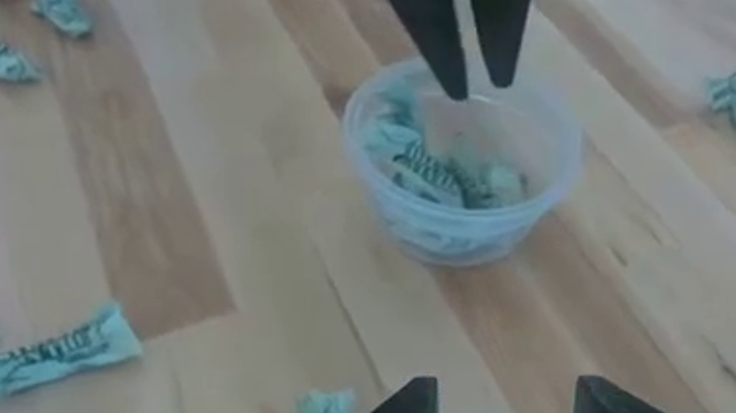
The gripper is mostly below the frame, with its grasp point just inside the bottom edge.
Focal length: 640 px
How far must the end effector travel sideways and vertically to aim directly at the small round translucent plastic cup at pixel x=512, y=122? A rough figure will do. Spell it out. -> Right by twenty-two millimetres, then up by twenty-two millimetres
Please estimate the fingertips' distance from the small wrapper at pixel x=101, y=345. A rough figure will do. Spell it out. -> Two hundred four millimetres
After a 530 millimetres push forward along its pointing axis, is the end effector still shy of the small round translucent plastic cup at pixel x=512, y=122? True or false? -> False
